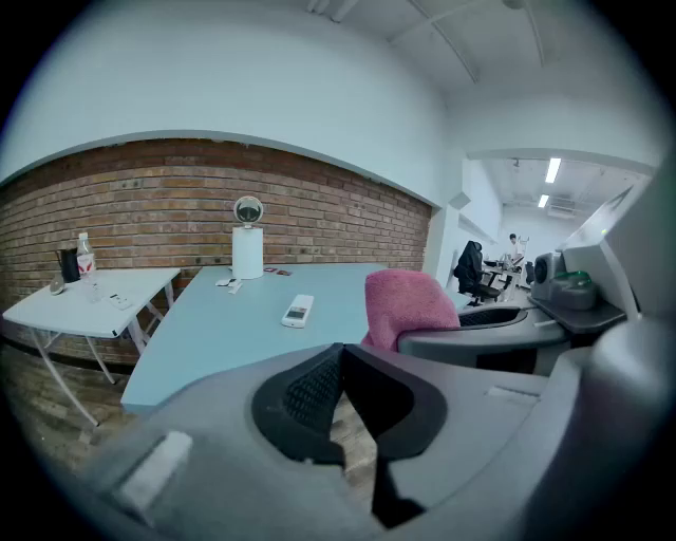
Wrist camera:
**Question:** nearer the camera? the point at (308, 305) or the point at (389, 142)
**Answer:** point at (308, 305)

**Question:** Can you tell how much farther the camera is from the point at (267, 297) than from the point at (433, 337)? I need it in centimetres. No need to be exact. Just the number.
**Answer:** 41

**Question:** Give me the depth of the point at (252, 311). I need it in centimetres. No need to be exact. Just the number.
**Answer:** 40

**Question:** Does the point at (321, 301) fall at a range of less than 30 centimeters from the camera? Answer yes or no.
**Answer:** no

**Question:** Estimate depth: the point at (413, 364). I need it in centimetres. No need to be exact. Just the number.
**Answer:** 7

**Question:** Could you tell me how far apart the point at (413, 364) and the point at (252, 311) really are? I need it in centimetres. No need to be exact. Just the number.
**Answer:** 44

